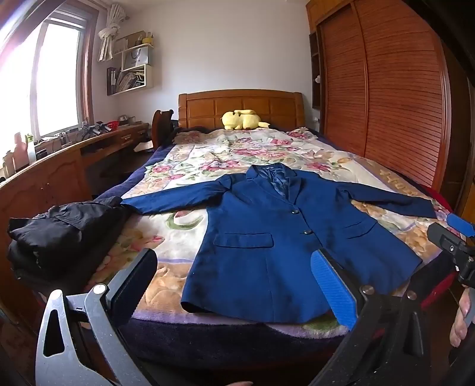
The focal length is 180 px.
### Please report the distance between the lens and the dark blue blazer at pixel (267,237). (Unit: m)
0.392m

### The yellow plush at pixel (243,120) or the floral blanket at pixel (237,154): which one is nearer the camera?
The floral blanket

